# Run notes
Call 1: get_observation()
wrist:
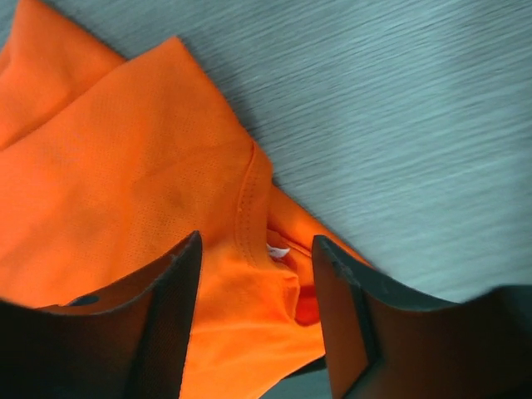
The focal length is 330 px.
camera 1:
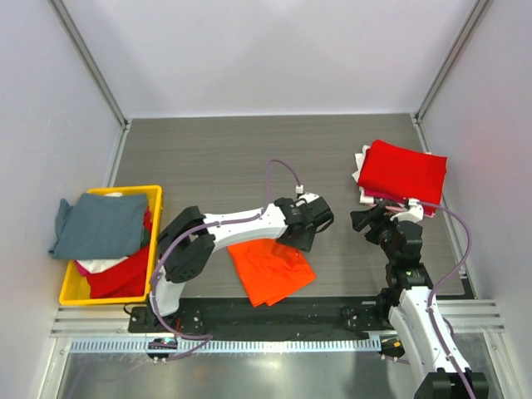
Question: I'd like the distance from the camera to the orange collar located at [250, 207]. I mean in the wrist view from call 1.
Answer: 16.1cm

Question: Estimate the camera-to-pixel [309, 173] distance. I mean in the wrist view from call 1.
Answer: 17.6cm

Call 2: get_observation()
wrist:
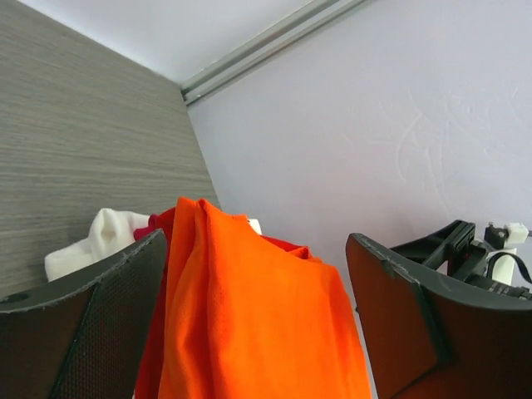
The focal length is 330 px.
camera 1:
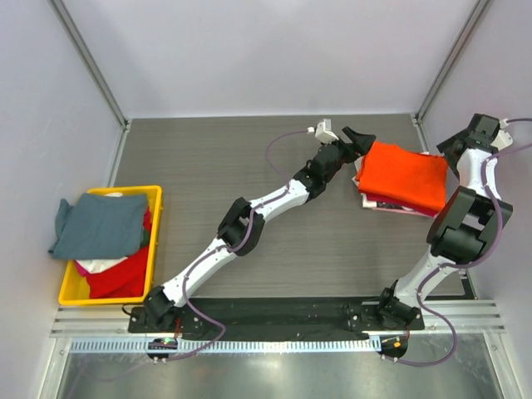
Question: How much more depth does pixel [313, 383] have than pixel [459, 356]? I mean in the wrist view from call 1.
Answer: 21.0cm

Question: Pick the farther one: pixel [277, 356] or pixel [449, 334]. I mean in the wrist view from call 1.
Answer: pixel [277, 356]

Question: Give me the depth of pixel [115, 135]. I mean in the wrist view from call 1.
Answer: 15.2cm

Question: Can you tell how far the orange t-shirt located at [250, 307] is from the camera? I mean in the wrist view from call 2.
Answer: 19.7cm

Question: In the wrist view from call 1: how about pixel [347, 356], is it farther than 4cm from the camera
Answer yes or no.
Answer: yes

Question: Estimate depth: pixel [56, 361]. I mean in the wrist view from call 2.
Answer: 6.5cm

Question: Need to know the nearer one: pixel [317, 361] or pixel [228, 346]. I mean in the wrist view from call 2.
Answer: pixel [228, 346]

